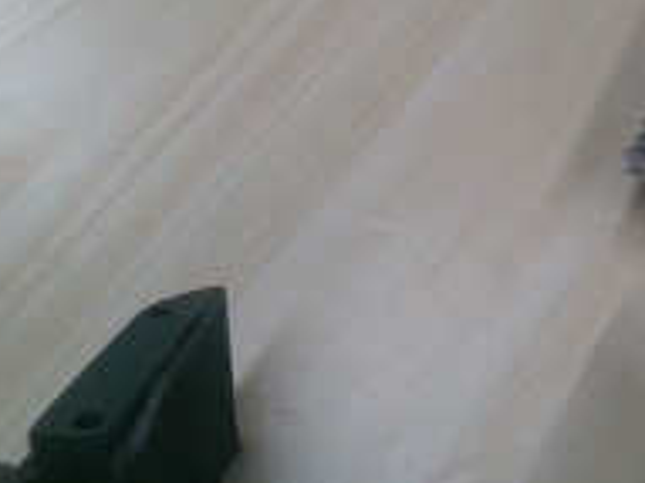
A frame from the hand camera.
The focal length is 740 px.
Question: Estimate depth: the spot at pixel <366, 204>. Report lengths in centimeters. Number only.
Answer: 13.1

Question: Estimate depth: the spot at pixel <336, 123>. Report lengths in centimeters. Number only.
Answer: 14.2

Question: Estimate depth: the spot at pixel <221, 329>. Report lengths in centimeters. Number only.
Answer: 9.1

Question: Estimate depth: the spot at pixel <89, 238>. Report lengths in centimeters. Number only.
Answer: 13.2

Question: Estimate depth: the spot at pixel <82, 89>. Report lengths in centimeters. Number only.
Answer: 15.2

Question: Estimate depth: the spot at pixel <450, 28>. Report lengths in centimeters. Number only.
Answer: 15.4

